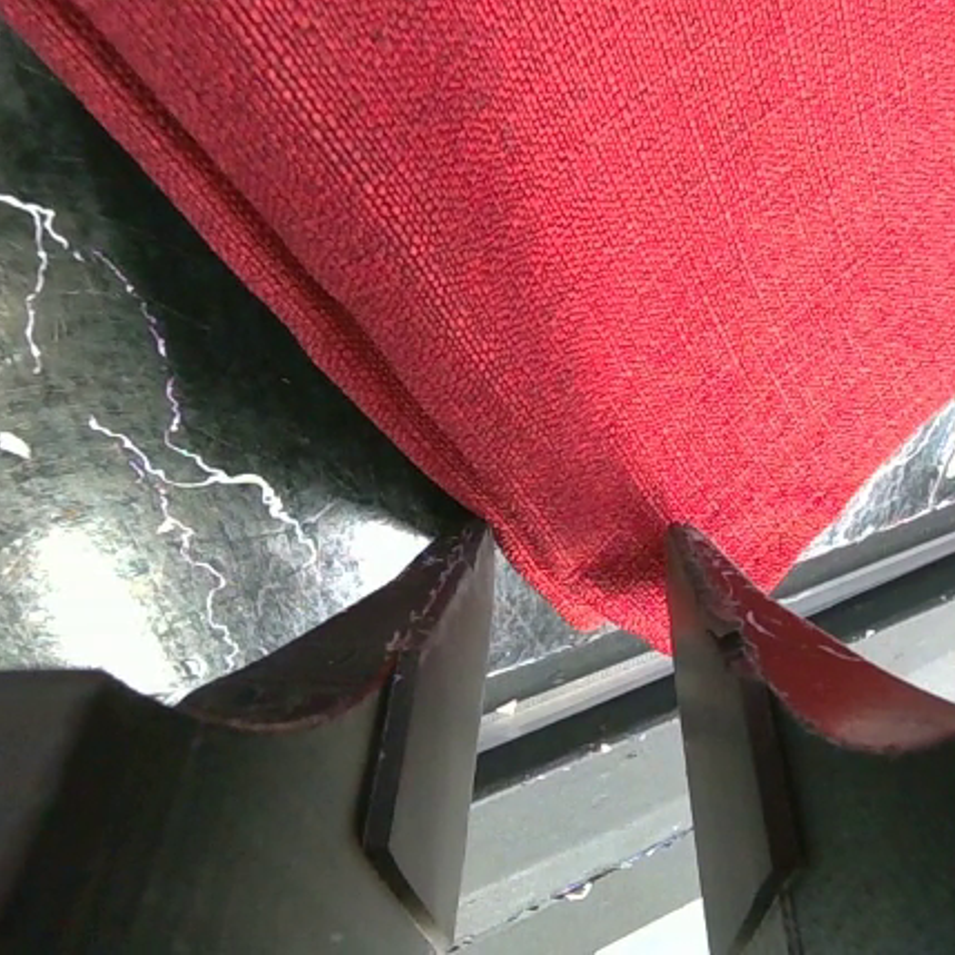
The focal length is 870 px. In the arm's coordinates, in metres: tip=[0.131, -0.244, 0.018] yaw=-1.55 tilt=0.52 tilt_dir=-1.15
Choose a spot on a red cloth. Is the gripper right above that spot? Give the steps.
Red cloth: at (648, 192)
Where the gripper would land: (584, 541)
Offset right in the image ~ 0.011 m
Offset up in the image ~ 0.060 m
Image right, in the arm's axes = (cos(yaw), sin(yaw)) = (cos(-1.55), sin(-1.55)) = (0.021, -1.000)
Image up, in the arm's axes = (-sin(yaw), cos(yaw)) = (1.000, 0.021)
Move = offset right * image right + offset up * image up = 0.011 * (0.021, -1.000) + 0.060 * (1.000, 0.021) = (0.060, -0.010) m
Goal = tip + move = (0.131, -0.244) + (0.060, -0.010) = (0.191, -0.254) m
Distance to move = sqrt(0.060**2 + (-0.010)**2) = 0.061 m
Lined up (within 0.02 m)? 0.061 >= 0.02, so no
